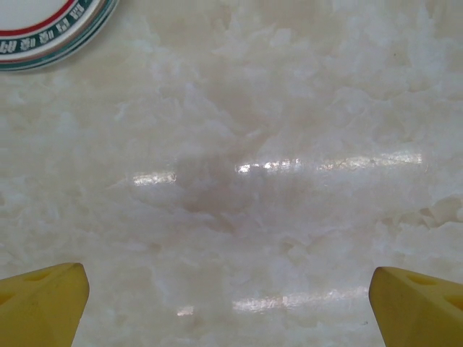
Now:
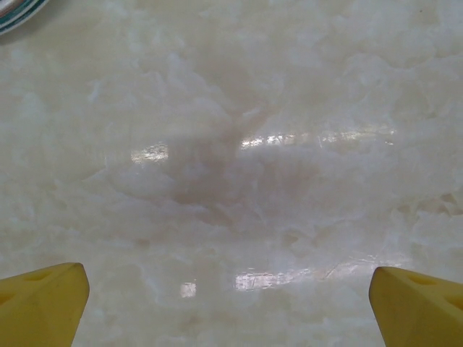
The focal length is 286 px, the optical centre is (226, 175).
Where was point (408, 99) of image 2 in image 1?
[387, 125]
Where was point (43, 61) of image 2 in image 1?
[79, 86]
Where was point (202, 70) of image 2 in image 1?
[213, 97]
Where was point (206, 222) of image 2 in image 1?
[212, 228]
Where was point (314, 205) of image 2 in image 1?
[308, 216]
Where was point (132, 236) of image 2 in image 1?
[146, 240]
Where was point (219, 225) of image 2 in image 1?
[224, 232]
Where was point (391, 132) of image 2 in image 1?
[374, 153]
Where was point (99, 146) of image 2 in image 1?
[121, 159]
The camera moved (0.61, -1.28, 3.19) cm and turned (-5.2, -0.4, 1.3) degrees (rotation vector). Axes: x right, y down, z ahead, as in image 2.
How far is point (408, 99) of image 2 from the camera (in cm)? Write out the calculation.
Same point in image 1: (387, 125)
Lens distortion: small
Corrected for the turn = (387, 125) rotated by (5.2, 0.4, -1.3) degrees = (392, 94)
Disparity in x = 392 - 408 = -16 px
Pixels from centre = 392 - 226 = 166 px
Depth = (focal length * move right - pixels from centre * move ahead) / disparity = (286 * 0.61 - 166 * 3.19) / (-16) = (174.46 - 529.54) / (-16) = -355.08 / (-16) = 22.2 cm
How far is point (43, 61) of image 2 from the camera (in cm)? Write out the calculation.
Same point in image 1: (79, 86)
Lens distortion: small
Corrected for the turn = (79, 86) rotated by (5.2, 0.4, -1.3) degrees = (74, 61)
Disparity in x = 74 - 43 = 31 px
Pixels from centre = 74 - 226 = -152 px
Depth = (focal length * move right - pixels from centre * move ahead) / disparity = (286 * 0.61 - (-152) * 3.19) / 31 = (174.46 - (-484.88)) / 31 = 659.34 / 31 = 21.3 cm
